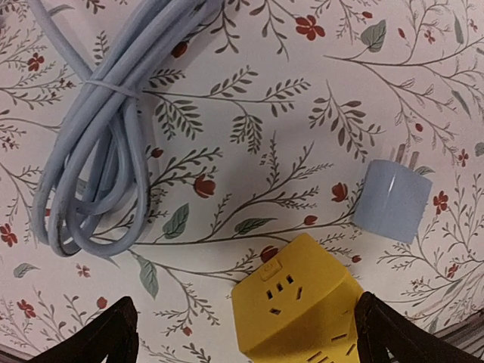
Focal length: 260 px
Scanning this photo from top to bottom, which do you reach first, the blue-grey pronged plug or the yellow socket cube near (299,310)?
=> The blue-grey pronged plug.
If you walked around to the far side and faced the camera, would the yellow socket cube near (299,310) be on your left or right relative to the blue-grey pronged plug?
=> Right.
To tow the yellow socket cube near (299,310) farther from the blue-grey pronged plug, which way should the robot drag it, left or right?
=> Left.
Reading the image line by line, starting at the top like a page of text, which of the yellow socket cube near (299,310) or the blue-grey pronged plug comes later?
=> The yellow socket cube.
